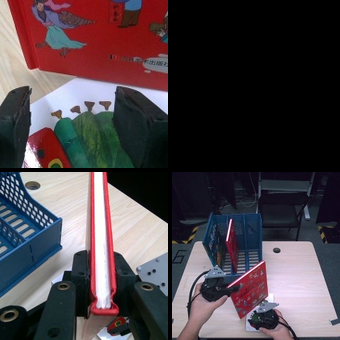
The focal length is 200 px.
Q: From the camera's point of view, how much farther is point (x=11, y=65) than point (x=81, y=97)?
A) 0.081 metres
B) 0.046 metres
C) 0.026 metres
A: C)
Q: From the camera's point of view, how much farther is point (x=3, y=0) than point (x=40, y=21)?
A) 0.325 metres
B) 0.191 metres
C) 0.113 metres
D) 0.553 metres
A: C)
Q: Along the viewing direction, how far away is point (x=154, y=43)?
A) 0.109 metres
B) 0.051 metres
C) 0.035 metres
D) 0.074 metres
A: A)
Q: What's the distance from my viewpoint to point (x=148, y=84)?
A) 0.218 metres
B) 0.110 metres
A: B)
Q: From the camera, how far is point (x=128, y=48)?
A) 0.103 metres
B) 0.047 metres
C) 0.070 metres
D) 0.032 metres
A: A)
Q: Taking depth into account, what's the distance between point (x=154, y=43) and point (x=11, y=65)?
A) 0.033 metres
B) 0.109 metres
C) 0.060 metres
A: B)
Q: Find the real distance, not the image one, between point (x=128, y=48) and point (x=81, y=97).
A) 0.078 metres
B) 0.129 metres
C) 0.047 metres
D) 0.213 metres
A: C)
